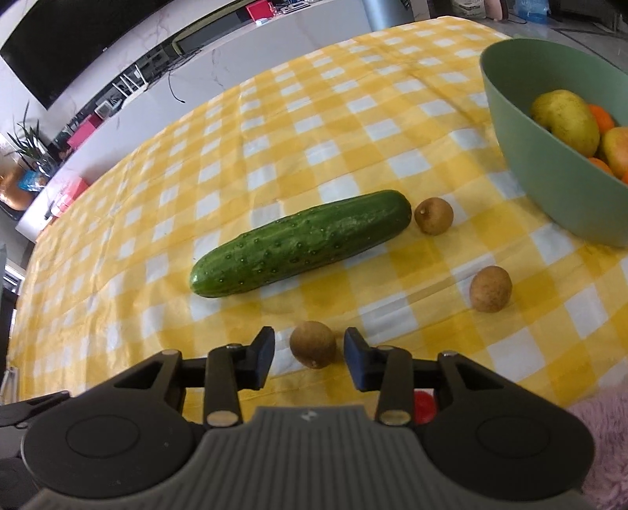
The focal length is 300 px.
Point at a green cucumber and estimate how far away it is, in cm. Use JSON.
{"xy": [302, 243], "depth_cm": 17.4}
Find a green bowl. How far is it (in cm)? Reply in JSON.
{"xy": [550, 173], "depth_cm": 11.2}
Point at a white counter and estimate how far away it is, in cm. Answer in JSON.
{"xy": [220, 59], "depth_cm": 121.8}
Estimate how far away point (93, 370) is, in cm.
23.2
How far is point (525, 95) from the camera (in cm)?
16.9
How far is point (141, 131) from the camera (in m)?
1.398
